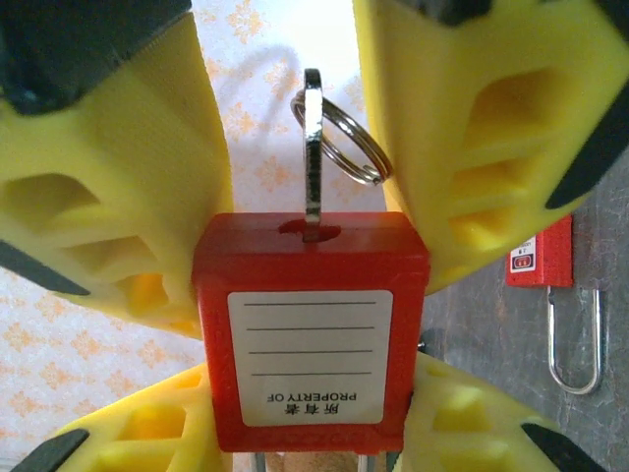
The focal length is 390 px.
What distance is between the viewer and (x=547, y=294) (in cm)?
24.6

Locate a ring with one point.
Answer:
(366, 163)

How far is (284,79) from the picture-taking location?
0.584 metres

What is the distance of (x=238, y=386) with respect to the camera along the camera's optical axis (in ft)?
0.226

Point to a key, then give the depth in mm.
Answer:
[312,147], 60 mm

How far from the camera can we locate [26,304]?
68.1cm

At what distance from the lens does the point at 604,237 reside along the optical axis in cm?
20.5

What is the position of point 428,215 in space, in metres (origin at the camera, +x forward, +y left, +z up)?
(0.057, -0.018, 0.003)

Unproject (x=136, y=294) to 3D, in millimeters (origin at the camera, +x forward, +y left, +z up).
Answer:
(65, 30, -10)

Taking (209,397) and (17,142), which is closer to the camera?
(17,142)

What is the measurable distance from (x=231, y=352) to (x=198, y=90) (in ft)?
0.153

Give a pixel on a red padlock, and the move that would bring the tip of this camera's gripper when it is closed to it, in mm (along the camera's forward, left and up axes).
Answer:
[311,344], offset (-29, 1, 17)

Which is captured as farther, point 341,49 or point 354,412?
point 341,49

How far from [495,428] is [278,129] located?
22.93 inches

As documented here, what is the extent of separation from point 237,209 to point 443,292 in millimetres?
359

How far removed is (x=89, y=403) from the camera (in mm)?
738

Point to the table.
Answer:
(600, 423)

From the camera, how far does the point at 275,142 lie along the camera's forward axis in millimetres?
608

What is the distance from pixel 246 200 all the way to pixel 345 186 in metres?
0.163

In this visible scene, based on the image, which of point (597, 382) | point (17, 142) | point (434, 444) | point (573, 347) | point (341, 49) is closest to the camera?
point (17, 142)

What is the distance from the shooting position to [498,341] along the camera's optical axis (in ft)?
0.972
